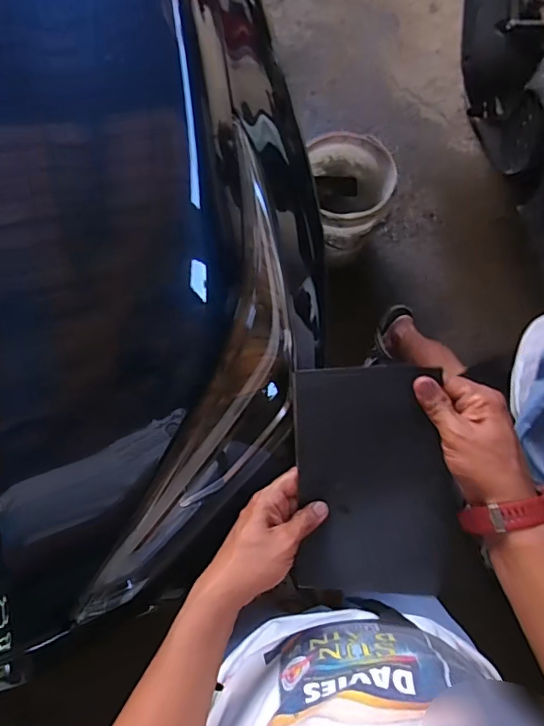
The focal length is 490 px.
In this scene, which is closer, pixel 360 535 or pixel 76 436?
pixel 360 535

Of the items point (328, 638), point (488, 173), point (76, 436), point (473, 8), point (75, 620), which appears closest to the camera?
point (328, 638)

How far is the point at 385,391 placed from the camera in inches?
18.90

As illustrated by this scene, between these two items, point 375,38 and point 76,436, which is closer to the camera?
point 76,436

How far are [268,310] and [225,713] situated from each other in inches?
16.90

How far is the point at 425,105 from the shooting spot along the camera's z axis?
1923mm

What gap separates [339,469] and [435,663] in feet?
0.600

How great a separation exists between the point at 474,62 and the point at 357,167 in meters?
0.398

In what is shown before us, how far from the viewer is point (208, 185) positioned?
0.628m

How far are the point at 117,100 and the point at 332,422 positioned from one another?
0.650m

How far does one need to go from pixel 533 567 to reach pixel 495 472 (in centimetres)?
7.9

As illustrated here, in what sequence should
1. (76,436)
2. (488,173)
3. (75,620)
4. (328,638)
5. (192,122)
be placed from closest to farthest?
(328,638), (75,620), (192,122), (76,436), (488,173)

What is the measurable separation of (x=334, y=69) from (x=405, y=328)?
1.140 metres

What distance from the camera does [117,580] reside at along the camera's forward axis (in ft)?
1.829

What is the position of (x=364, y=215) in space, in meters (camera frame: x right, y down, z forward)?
(0.258, -0.411, 1.414)

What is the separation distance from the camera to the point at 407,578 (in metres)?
0.482

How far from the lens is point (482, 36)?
55.86 inches

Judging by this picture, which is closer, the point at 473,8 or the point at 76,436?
the point at 76,436

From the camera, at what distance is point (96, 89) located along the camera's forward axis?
789 mm

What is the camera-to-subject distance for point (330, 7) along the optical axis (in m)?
1.845

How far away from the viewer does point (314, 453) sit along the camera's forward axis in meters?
0.495

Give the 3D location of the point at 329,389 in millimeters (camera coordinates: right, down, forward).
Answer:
(57, 27, 487)

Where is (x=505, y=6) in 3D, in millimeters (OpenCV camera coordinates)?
(621, -948, 1400)
